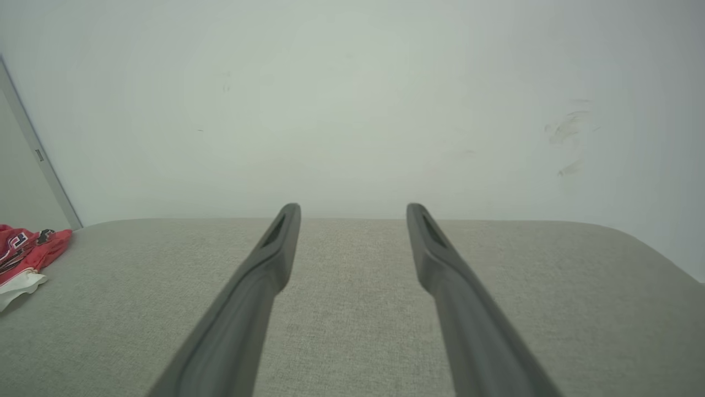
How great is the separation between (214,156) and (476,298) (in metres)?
0.775

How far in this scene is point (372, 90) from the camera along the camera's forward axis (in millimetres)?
585

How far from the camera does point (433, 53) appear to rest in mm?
538

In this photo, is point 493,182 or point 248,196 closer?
point 493,182

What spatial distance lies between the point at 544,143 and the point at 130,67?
100.6cm

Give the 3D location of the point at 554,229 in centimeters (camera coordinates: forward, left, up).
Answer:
(41.5, -31.9, -5.3)

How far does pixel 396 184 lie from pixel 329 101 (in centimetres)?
25.1

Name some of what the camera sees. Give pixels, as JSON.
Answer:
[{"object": "garment", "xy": [24, 254]}]

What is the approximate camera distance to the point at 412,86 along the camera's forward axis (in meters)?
0.569

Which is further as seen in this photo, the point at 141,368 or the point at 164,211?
the point at 164,211

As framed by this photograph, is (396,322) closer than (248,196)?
Yes

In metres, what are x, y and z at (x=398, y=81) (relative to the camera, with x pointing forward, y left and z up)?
(0.570, -0.100, 0.242)

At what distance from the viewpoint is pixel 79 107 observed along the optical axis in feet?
2.417

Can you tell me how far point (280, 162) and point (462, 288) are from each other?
0.664 m

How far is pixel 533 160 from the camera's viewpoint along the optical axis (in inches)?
22.86

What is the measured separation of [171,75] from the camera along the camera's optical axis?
65.3 centimetres

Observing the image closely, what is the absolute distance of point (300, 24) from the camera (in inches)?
22.11

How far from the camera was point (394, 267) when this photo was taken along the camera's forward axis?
343 millimetres
